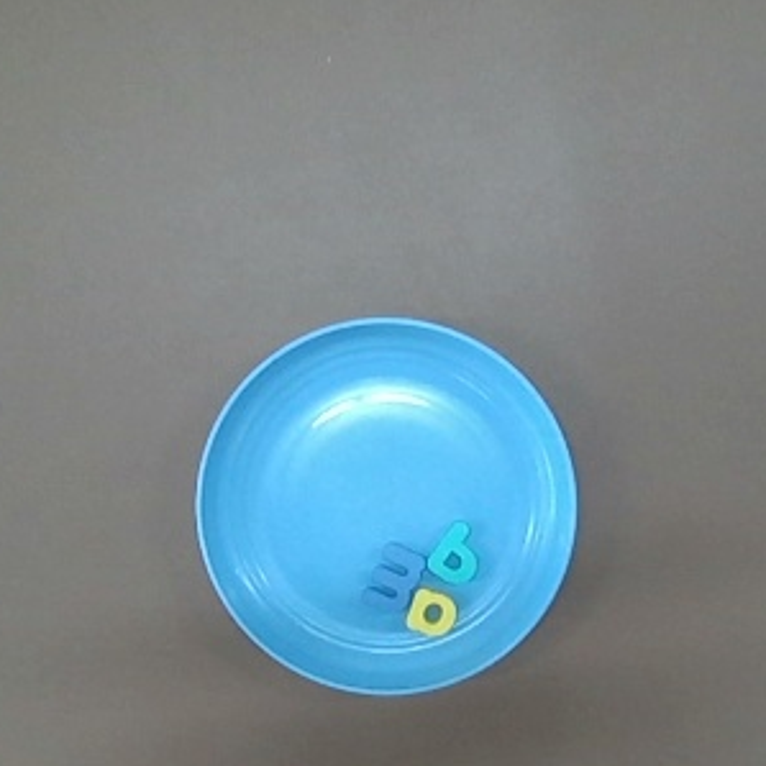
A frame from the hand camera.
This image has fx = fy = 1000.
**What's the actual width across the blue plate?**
0.195 meters

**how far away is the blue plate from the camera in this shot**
0.534 meters

